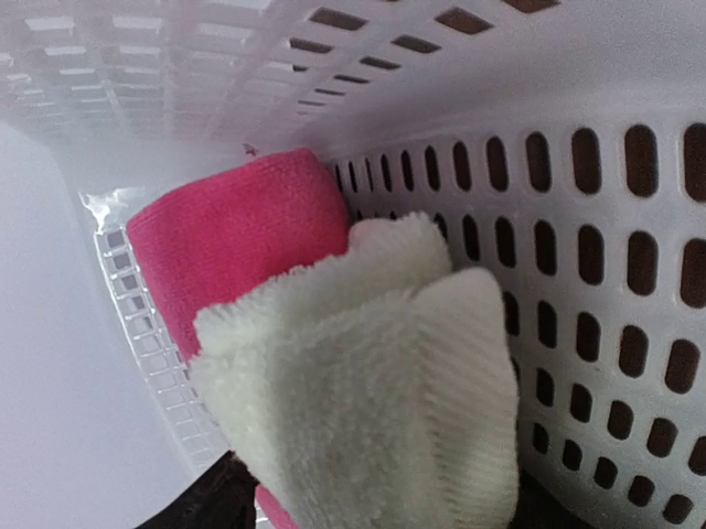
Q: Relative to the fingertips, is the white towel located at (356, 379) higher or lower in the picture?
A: higher
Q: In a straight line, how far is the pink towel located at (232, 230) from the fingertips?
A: 72 millimetres
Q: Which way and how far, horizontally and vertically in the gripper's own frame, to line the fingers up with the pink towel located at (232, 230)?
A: 32 millimetres left, then 62 millimetres up
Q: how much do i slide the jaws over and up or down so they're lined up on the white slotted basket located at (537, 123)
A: 28 millimetres right, then 88 millimetres up
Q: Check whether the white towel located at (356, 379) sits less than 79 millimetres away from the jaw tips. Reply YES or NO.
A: YES
